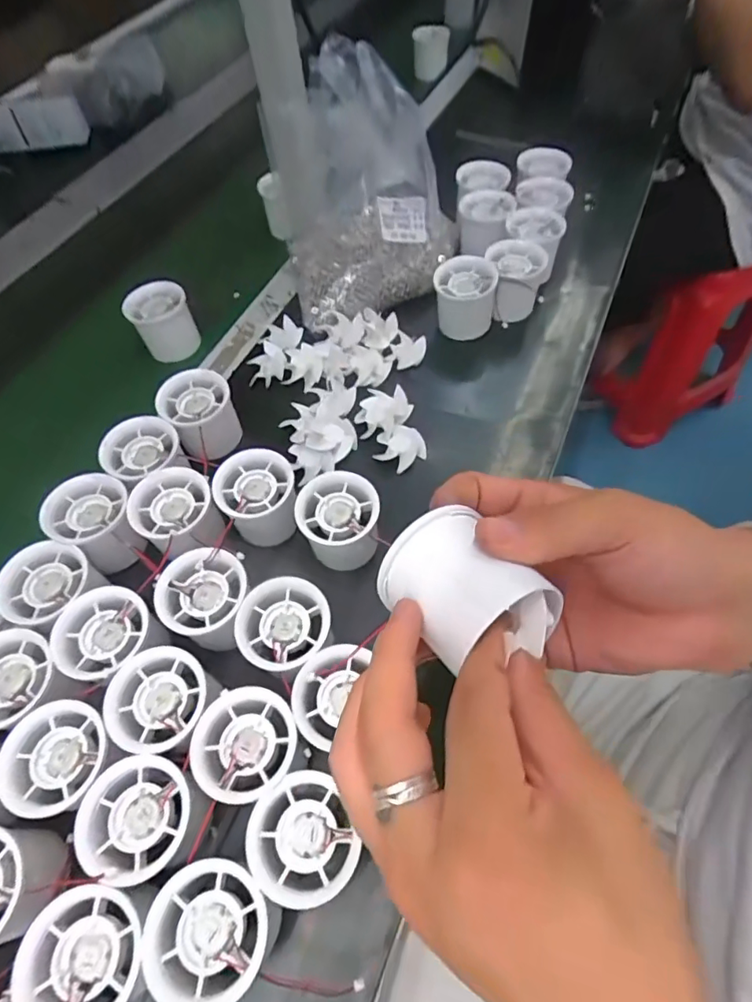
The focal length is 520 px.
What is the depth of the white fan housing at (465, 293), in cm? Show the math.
Endpoints: (464, 255), (464, 342)
Actual size: about 8.2 cm
Size in the image = 342 - 255 = 87 px
Distance = focal length * actual size / size in the image = 520 * 8.2 / 87 = 49.0 cm
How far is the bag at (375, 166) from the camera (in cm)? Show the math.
Endpoints: (329, 34), (384, 310)
Actual size: about 25.3 cm
Size in the image = sqrt((384 - 329)^2 + (310 - 34)^2) = 281 px
Distance = focal length * actual size / size in the image = 520 * 25.3 / 281 = 46.8 cm
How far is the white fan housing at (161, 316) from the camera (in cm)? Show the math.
Endpoints: (147, 283), (176, 363)
Actual size: about 8.1 cm
Size in the image = sqrt((176 - 147)^2 + (363 - 283)^2) = 85 px
Distance = focal length * actual size / size in the image = 520 * 8.1 / 85 = 49.6 cm
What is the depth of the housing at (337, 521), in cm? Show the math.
Endpoints: (339, 471), (339, 572)
Actual size: about 7.2 cm
Size in the image = 572 - 471 = 101 px
Distance = focal length * actual size / size in the image = 520 * 7.2 / 101 = 37.1 cm
